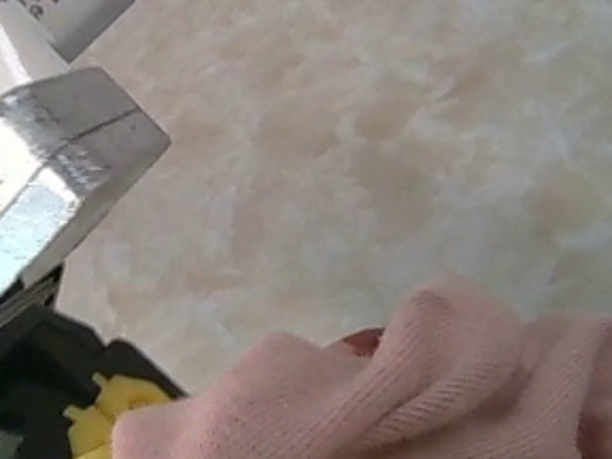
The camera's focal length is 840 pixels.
Q1. Can you see whether the point at column 198, row 90 or the point at column 481, row 181 is farther from the camera?
A1. point at column 198, row 90

Q2. In terms of depth, which comes first from the camera: the point at column 262, row 249 or the point at column 530, row 307?
A2. point at column 530, row 307

Q3. Answer this for the image: the point at column 207, row 162 closer to the camera than the point at column 445, row 241? (Y/N)
A3. N.

Q4. Estimate the real-world distance between the point at column 534, row 166 and the point at column 198, row 90. Give it in mm. Just the number.
A4. 276

Q5. What's the camera's distance to the point at column 534, row 166 (mm)? Just the number.
A5. 468

Q6. Give me the direct distance from the point at column 530, row 307 to the point at column 481, row 181. Give it in mm. Just the number.
A6. 87

